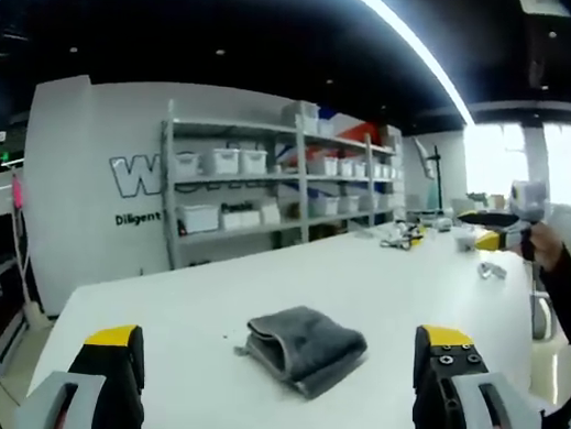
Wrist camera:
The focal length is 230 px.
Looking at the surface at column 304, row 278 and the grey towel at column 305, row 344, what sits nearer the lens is the grey towel at column 305, row 344.
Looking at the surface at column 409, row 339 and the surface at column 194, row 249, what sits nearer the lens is the surface at column 409, row 339.
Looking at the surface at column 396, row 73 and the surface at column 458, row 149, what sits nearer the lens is the surface at column 396, row 73.
